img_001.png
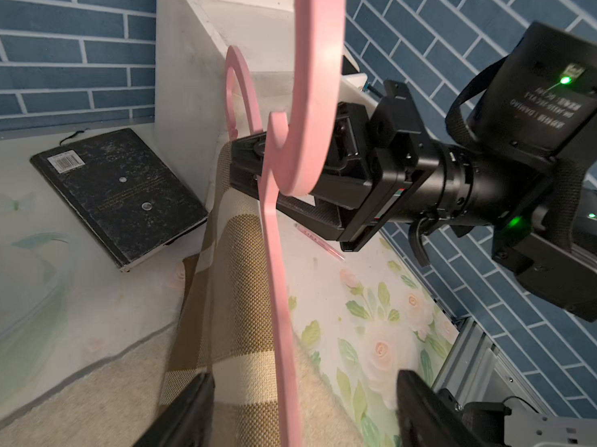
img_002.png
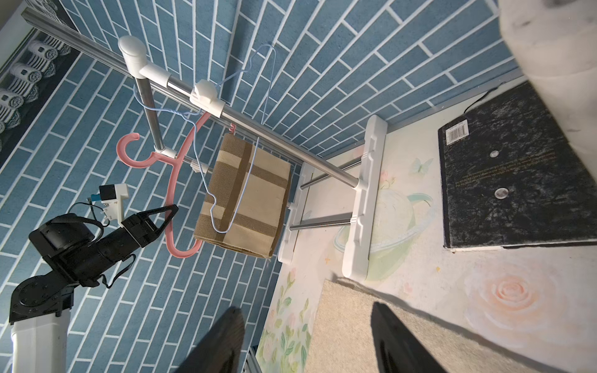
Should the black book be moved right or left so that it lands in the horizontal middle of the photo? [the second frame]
left
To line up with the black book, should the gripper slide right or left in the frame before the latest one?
left
